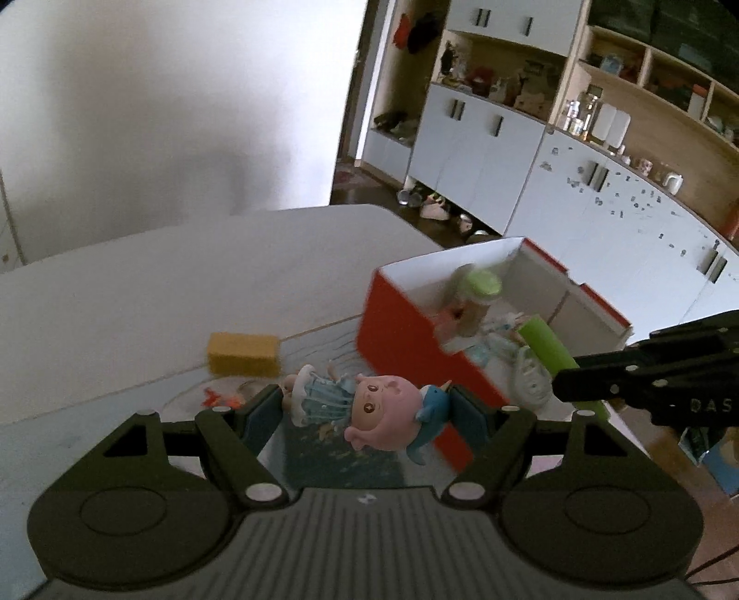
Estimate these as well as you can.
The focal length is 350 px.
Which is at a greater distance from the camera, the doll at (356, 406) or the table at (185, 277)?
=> the table
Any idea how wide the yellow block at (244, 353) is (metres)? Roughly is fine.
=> 0.04 metres
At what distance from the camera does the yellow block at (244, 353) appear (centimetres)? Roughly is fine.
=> 33 centimetres
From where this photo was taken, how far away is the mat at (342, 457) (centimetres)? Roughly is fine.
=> 30 centimetres
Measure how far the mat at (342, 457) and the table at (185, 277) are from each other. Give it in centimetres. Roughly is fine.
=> 33 centimetres
